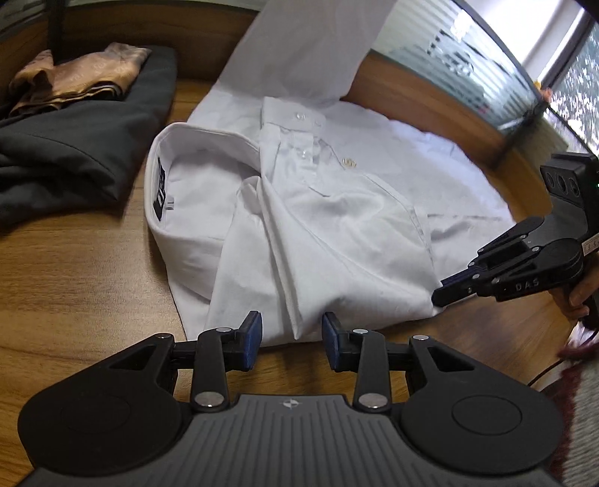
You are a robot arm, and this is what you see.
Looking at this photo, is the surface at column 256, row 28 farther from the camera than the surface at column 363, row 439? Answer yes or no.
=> Yes.
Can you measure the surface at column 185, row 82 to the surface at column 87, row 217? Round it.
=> The direct distance between the surface at column 185, row 82 and the surface at column 87, row 217 works out to 28cm.
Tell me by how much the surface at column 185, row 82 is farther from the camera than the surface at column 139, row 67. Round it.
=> The distance from the camera to the surface at column 185, row 82 exceeds that to the surface at column 139, row 67 by 10cm.
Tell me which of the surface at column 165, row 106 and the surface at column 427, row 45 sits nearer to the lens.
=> The surface at column 165, row 106 and the surface at column 427, row 45 differ in depth, and the closer of them is the surface at column 165, row 106.
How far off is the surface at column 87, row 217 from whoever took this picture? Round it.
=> The surface at column 87, row 217 sits 18cm from the camera.
